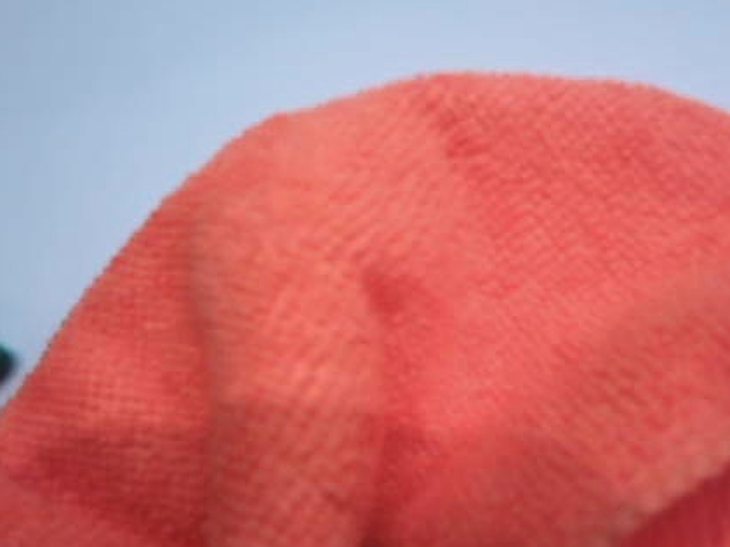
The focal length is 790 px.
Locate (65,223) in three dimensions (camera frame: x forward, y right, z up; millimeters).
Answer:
(148, -56, 9)

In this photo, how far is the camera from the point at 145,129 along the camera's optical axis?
15.5cm

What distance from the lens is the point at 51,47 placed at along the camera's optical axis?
0.566 ft

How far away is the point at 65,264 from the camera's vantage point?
5.65 inches

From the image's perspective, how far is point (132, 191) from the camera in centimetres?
14.8

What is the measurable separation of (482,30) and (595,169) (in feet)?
0.212

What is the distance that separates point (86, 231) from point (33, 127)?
3.2 cm

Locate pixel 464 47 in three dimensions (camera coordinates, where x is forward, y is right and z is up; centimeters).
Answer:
(14.6, 1.9, 4.2)

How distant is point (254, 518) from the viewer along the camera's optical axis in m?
0.077

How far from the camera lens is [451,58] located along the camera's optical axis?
14.5cm

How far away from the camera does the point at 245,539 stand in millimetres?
77

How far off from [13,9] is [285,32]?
7.1cm

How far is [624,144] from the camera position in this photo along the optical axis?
0.092 m

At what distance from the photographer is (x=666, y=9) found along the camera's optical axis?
0.139 metres

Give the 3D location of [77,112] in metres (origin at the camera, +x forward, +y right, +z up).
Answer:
(0.161, -0.059, 0.033)

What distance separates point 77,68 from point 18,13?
28 millimetres
